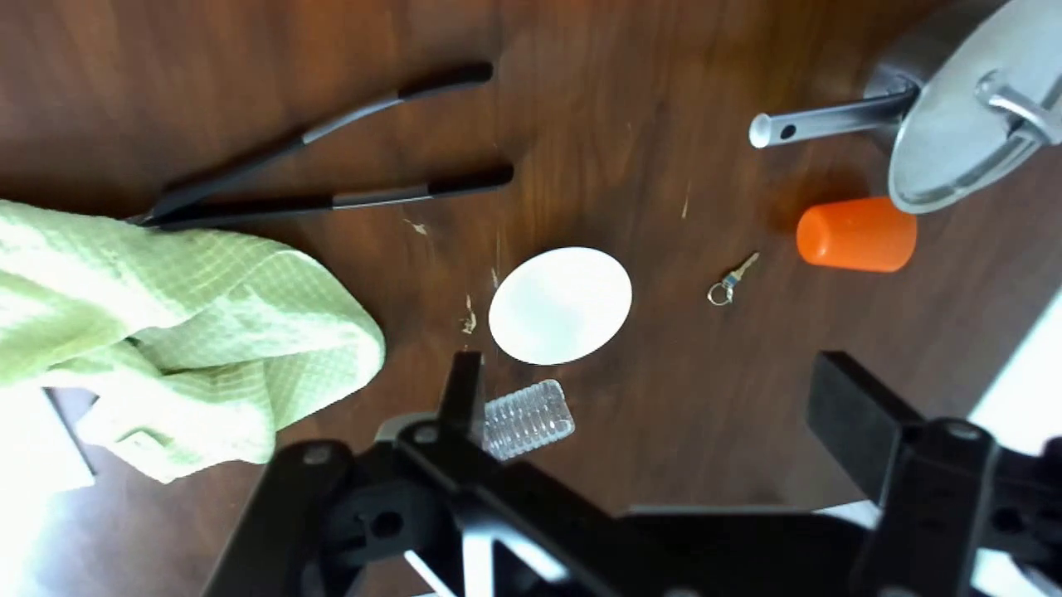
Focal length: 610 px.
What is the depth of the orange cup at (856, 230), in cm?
59.2
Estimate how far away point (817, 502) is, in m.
1.018
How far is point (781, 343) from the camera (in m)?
0.737
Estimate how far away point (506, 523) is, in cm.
8.7
